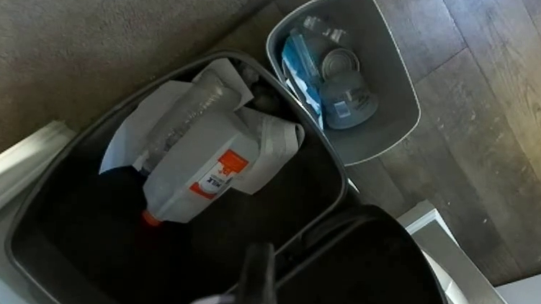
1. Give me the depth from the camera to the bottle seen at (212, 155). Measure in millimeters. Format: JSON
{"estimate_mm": 926}
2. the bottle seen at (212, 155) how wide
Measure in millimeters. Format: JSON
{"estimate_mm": 119}
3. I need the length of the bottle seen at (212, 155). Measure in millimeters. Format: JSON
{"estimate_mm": 262}
